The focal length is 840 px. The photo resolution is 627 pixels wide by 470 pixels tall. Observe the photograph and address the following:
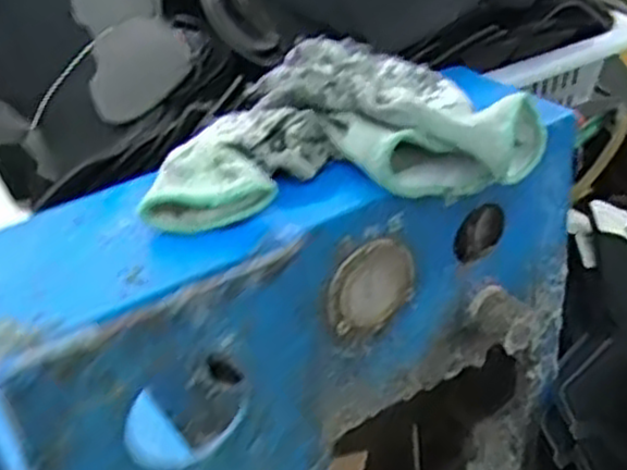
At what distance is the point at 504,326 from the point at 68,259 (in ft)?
0.801

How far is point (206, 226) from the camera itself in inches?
16.68

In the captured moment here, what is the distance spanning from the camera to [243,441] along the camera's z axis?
0.565ft

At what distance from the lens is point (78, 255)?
419 mm

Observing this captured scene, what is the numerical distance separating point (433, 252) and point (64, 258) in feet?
0.661

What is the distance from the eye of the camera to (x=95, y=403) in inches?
5.81

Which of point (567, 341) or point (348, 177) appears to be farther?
point (567, 341)

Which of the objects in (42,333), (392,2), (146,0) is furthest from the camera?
(146,0)

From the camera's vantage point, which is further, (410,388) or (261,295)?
(410,388)

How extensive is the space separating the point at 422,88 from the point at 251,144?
119 mm

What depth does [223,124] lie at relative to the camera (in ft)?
1.492

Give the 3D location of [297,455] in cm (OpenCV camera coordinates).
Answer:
(-0.3, 4.8, 18.4)

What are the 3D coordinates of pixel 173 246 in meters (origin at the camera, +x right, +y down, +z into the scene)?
(-0.069, 0.006, 0.418)

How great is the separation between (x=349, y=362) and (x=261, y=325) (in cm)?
31.3

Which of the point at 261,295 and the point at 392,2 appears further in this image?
the point at 392,2

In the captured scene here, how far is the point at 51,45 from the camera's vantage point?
2.492 ft

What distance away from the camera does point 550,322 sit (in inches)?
22.81

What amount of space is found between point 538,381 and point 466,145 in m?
0.245

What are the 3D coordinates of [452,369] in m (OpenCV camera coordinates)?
(0.089, 0.086, 0.533)

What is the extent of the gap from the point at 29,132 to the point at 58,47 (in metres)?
0.116

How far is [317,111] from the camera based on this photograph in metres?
0.472

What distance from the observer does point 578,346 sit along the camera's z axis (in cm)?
65.1

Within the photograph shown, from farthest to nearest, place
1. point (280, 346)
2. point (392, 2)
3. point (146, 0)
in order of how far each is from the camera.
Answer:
point (146, 0) > point (392, 2) > point (280, 346)
